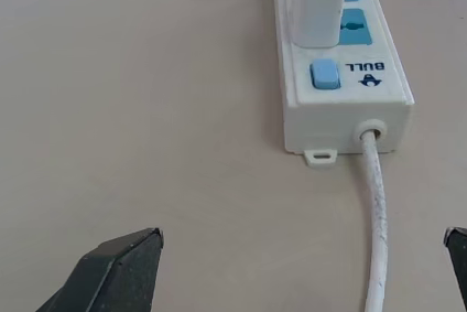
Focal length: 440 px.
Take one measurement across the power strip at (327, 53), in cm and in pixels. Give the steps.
Physical size ≈ 5.6 cm
Opposite edges: (279, 57), (395, 49)
Size in the image = √((395 - 279)² + (57 - 49)²) = 116 px
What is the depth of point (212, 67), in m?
0.250
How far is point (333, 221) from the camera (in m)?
0.189
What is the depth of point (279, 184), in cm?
20.1
